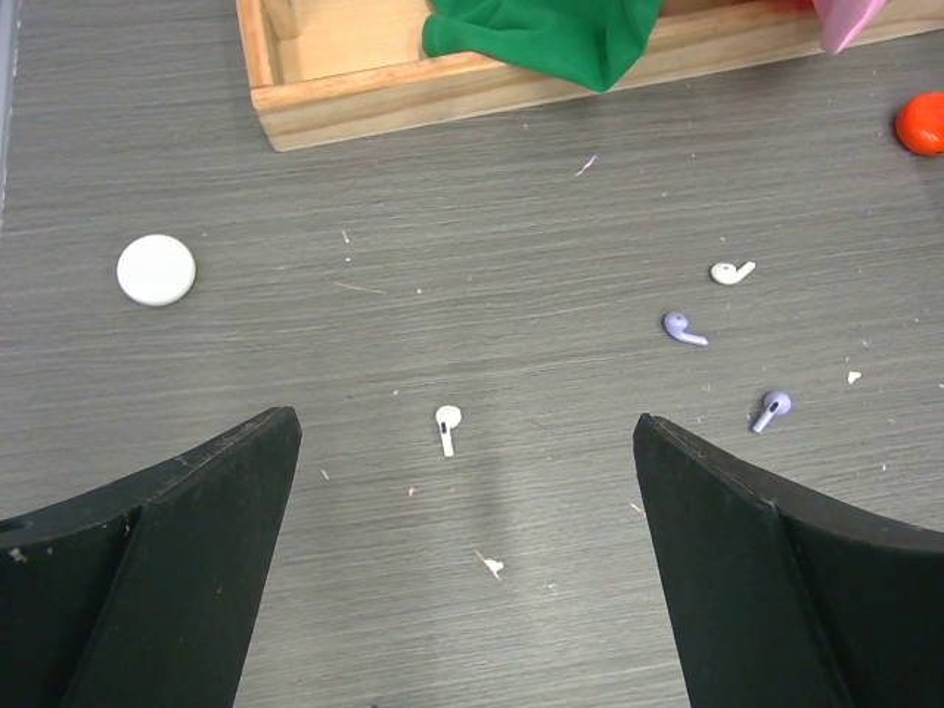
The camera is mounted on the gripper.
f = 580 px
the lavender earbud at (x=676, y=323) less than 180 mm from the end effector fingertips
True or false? False.
